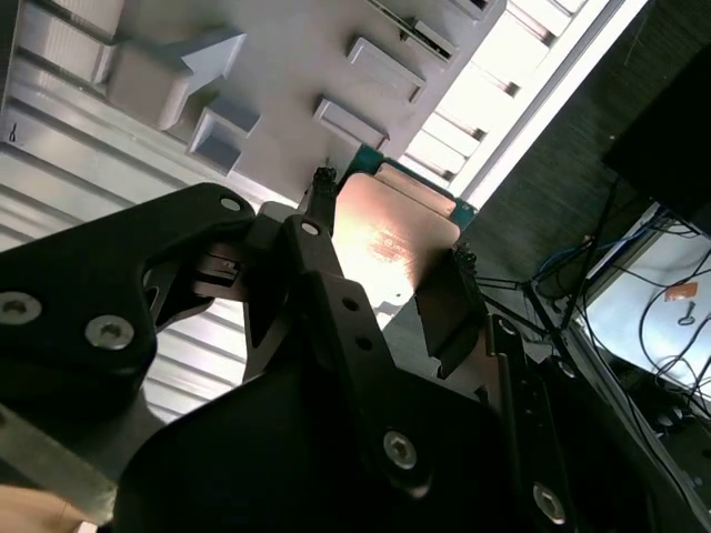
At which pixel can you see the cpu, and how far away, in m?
(388, 234), 0.145 m

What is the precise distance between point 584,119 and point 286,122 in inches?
43.64

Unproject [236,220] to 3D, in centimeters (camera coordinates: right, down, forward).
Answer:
(-2.7, -1.0, 10.2)

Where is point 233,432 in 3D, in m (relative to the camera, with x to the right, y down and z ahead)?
(-0.017, 0.024, 0.061)

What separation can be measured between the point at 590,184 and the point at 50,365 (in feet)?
4.72

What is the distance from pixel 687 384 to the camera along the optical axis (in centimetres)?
153.3

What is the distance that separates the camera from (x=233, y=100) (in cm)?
32.5

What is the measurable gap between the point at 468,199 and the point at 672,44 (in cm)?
108.9

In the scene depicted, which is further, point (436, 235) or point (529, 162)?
point (529, 162)

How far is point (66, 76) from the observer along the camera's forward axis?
322mm

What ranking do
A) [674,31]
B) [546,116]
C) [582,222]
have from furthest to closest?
[582,222] → [674,31] → [546,116]

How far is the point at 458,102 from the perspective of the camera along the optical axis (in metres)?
0.33

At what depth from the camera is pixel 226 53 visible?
11.31 inches

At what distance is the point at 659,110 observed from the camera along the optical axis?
1.11 meters

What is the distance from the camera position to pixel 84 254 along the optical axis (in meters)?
0.07

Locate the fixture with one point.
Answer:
[277, 67]

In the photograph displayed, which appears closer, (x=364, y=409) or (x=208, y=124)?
(x=364, y=409)

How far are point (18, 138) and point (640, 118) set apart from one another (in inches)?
52.54

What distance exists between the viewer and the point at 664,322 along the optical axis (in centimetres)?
137.2
